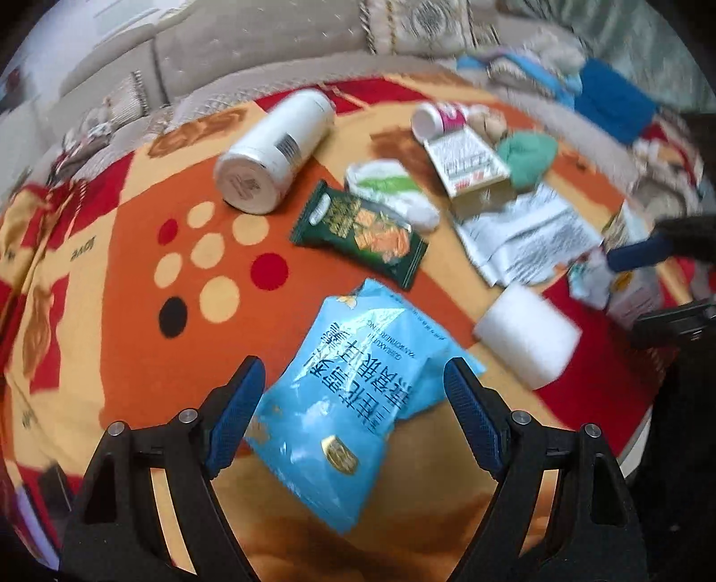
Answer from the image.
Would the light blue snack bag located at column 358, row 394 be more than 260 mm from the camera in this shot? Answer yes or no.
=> no
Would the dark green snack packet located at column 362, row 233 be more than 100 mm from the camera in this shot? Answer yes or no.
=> yes
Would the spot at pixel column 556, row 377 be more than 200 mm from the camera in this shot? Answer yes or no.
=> no
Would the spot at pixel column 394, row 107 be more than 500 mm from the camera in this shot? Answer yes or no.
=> no
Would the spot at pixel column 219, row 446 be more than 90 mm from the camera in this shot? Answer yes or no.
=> no
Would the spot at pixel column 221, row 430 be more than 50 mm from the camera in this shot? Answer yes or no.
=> yes
